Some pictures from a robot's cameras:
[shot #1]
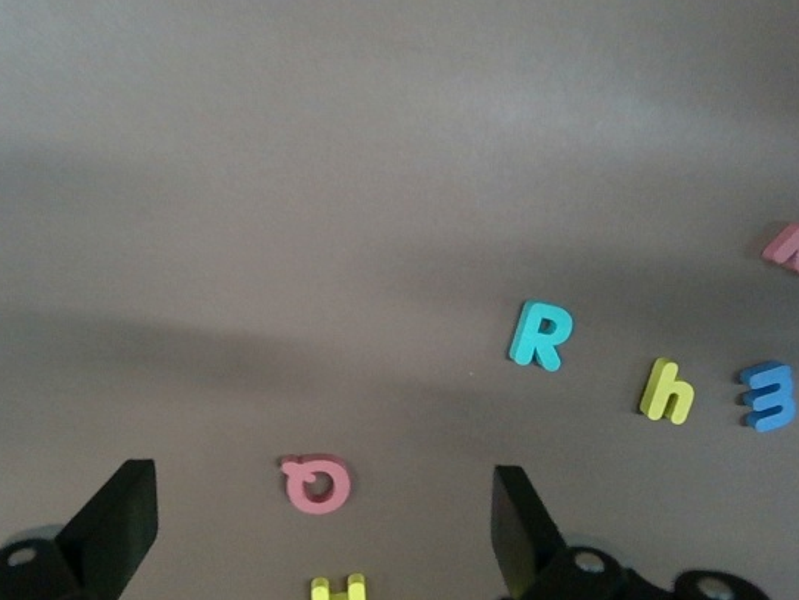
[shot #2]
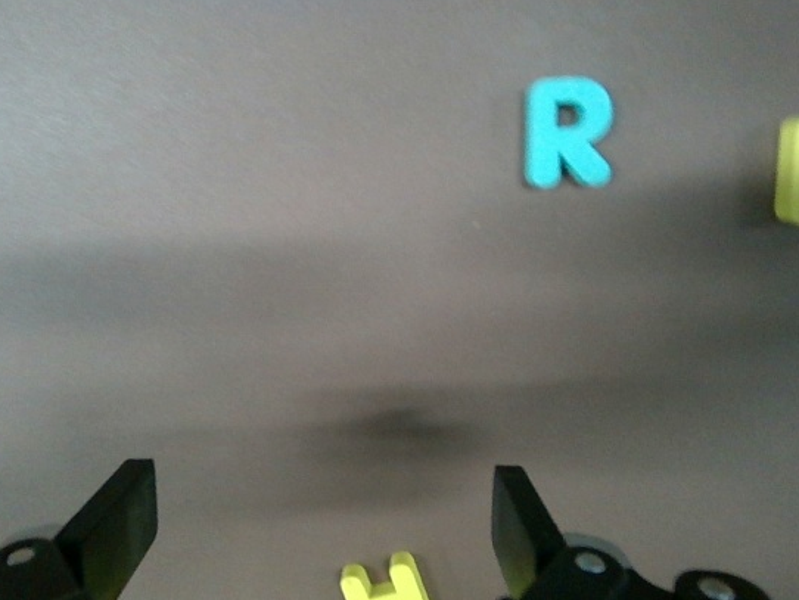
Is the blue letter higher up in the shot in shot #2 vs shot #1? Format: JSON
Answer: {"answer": "yes"}
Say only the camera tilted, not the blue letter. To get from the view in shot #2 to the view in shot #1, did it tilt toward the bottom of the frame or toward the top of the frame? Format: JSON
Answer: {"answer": "toward the top of the frame"}
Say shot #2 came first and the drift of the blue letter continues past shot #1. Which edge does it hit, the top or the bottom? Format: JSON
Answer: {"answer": "the bottom"}
